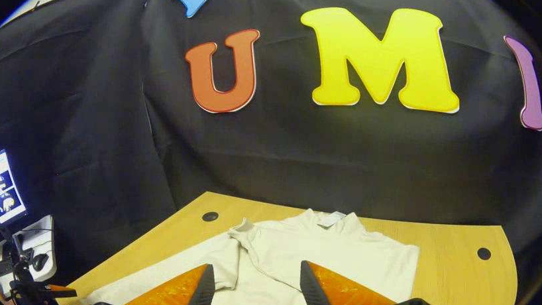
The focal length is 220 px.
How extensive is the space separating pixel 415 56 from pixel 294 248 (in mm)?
591

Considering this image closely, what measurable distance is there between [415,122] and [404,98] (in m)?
0.068

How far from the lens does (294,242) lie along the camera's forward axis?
1.580ft

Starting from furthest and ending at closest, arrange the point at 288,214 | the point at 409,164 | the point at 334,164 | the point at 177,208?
the point at 177,208
the point at 288,214
the point at 334,164
the point at 409,164

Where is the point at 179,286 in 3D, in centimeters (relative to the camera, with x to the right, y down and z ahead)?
(-5.5, 9.1, 9.5)

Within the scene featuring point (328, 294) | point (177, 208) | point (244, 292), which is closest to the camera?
point (328, 294)

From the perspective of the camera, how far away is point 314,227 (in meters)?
0.534

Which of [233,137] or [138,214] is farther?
[138,214]

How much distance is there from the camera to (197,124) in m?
0.734

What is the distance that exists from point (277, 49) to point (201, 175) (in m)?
0.593

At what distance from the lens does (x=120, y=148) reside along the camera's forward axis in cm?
74.3

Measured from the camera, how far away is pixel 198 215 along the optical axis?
0.657m

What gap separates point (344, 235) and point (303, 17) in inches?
25.46

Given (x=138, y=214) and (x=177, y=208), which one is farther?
(x=177, y=208)

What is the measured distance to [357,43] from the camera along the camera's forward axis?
0.409 metres

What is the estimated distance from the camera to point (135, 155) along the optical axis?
2.603 feet

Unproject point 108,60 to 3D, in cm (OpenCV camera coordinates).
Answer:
(-69.0, -49.5, 64.0)

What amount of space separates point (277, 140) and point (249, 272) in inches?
15.85

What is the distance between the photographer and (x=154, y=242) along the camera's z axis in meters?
0.516

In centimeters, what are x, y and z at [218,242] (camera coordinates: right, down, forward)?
(-13.1, 25.6, 48.0)

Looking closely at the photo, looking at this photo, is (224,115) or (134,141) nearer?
(224,115)

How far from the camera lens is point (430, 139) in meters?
0.398

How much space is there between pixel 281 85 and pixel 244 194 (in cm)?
44.3
